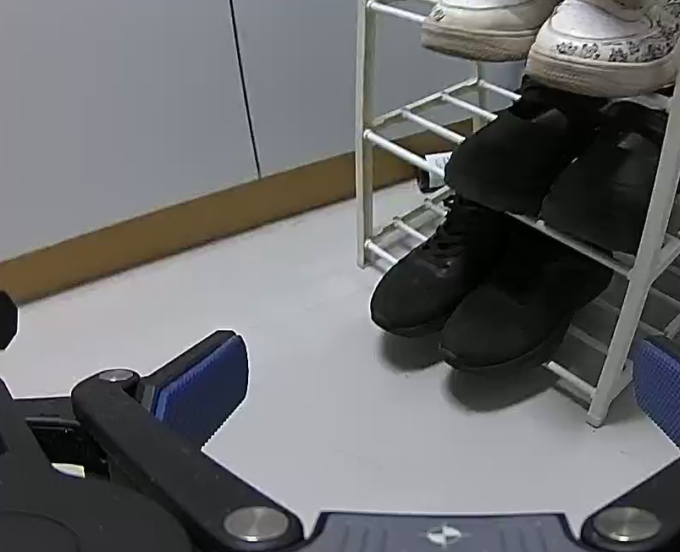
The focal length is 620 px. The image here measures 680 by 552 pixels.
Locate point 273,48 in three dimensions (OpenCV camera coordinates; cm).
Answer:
(-9.7, -30.5, 81.6)

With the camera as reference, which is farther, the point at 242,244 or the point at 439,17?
the point at 242,244

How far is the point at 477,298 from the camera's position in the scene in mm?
686

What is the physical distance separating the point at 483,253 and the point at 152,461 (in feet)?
2.24

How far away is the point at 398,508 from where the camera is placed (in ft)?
2.00

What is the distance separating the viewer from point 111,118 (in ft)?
2.58

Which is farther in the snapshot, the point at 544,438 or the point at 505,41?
the point at 544,438

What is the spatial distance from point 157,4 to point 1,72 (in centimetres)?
22.2

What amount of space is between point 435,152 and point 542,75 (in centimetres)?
59.1

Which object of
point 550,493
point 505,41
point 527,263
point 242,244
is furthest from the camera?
point 242,244

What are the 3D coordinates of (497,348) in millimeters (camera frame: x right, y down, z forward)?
(162, 78, 642)

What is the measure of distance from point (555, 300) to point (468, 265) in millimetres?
109

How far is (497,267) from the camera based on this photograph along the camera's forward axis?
71.3 cm

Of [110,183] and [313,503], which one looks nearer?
[313,503]

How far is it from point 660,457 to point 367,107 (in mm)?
534

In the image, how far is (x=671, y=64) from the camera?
43.1 cm

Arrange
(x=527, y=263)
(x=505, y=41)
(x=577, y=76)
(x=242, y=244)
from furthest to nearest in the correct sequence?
1. (x=242, y=244)
2. (x=527, y=263)
3. (x=505, y=41)
4. (x=577, y=76)

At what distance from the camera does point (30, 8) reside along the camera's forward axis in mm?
654

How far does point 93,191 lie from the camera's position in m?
0.84

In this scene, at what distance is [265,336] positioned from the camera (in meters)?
0.82

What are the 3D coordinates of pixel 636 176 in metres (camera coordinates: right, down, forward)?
(0.269, -0.087, 0.525)

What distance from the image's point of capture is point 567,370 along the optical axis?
2.291 feet

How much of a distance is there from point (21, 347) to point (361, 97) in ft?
1.98
